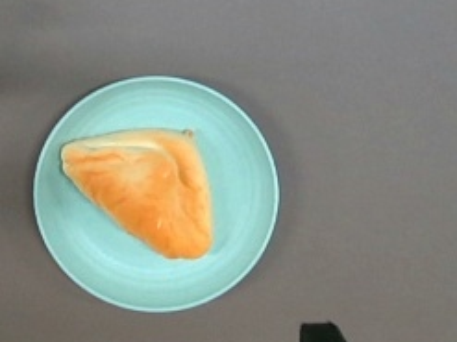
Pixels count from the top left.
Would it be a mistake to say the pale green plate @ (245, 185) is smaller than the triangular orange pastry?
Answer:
Yes
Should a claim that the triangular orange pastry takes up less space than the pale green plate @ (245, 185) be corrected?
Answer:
No
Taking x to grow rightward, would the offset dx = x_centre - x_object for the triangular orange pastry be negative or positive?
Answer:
Positive
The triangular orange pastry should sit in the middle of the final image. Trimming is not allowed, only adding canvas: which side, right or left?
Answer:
Left
